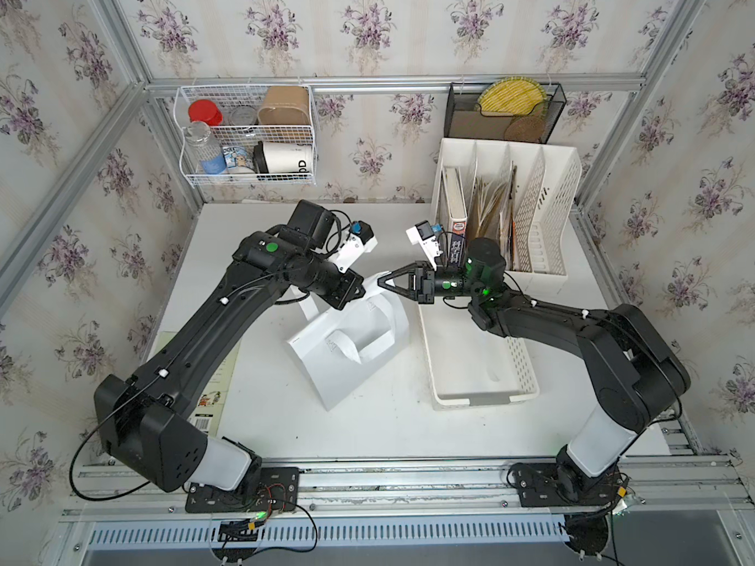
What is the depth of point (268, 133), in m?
0.947
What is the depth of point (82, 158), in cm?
75.7
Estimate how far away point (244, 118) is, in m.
0.941
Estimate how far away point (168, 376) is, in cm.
42.0
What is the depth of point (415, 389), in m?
0.873
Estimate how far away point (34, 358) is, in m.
0.673
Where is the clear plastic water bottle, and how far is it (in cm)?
(207, 150), 93.2 cm
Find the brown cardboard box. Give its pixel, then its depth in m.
(281, 105), 0.888 m
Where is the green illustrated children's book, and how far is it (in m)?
(211, 395), 0.856 m
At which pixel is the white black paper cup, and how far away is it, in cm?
(268, 157), 92.8 cm
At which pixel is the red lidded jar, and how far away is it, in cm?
(201, 109), 93.2 cm
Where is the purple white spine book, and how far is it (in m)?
(454, 190), 0.908 m
